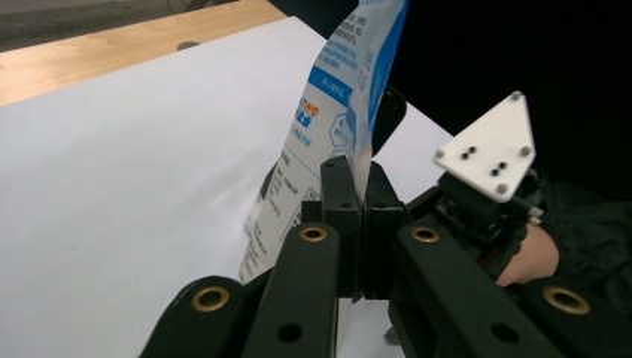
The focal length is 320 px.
The point at column 69, row 55 appears at a camera distance of 39.3 cm.
The depth of the point at column 586, row 276 is 29.7 cm.
Measured in 3D, the distance from the white three-cornered plate seen at column 488, row 149 to the point at column 24, row 90 is 45.1 cm.
Between the white three-cornered plate seen at column 488, row 149 and the point at column 24, row 90, the one closer to the camera is the white three-cornered plate seen at column 488, row 149.
